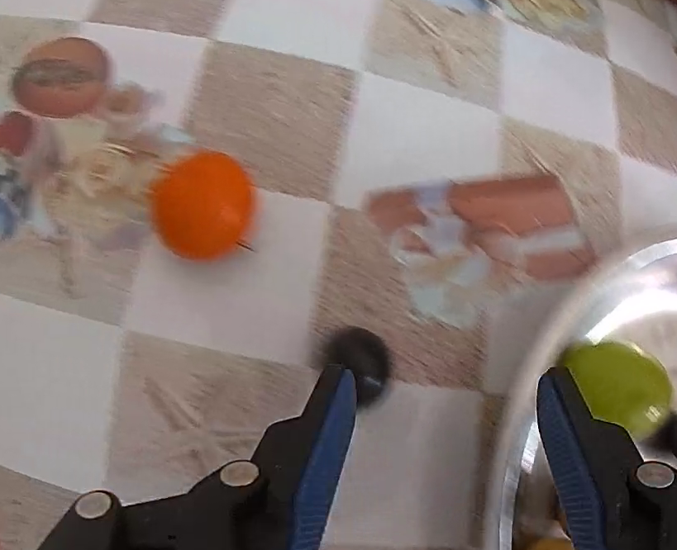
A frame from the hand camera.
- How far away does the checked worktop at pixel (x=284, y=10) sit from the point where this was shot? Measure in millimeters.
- 204 mm
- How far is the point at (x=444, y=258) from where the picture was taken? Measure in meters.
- 0.190 m
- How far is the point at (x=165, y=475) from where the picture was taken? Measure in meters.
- 0.158 m
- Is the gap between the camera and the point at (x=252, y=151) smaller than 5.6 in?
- no
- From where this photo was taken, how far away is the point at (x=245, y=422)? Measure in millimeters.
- 167 mm
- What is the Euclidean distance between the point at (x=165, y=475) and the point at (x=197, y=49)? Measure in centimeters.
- 16.4 cm
